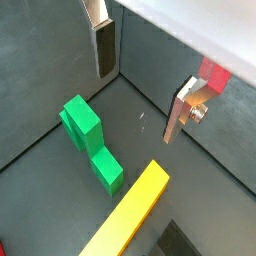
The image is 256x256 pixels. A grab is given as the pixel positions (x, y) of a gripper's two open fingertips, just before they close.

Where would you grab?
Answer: [[70, 146], [100, 115]]

